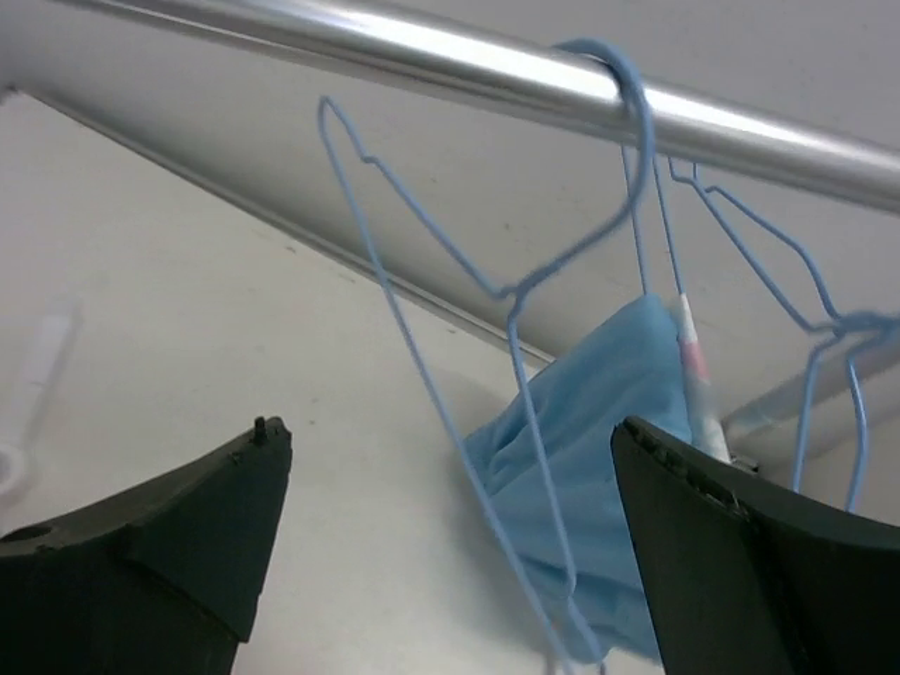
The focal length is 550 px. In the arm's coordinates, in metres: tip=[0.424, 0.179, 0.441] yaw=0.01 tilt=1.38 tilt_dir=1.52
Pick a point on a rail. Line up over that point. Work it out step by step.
Rail: pixel (422, 56)
Going straight down, the gripper lands at: (311, 602)
Error right in the picture ≈ -0.020 m (measured in the arm's xy plane; from this camera angle, the point appears right of the landing spot)
Error up in the picture ≈ 0.078 m
Picture right, in the arm's axes = (cos(yaw), sin(yaw)) = (cos(0.01), sin(0.01)) = (1.000, 0.010)
Picture up, in the arm's axes = (-sin(yaw), cos(yaw)) = (-0.010, 1.000)
Move = error right × picture right + error up × picture up = -0.020 × (1.000, 0.010) + 0.078 × (-0.010, 1.000) = (-0.021, 0.078) m
Target = tip + move = (0.424, 0.179) + (-0.021, 0.078) = (0.403, 0.257) m
Length of the move = √((-0.021)² + 0.078²) = 0.081 m
Already lined up (within 0.02 m)? 0.081 ≥ 0.02, so no
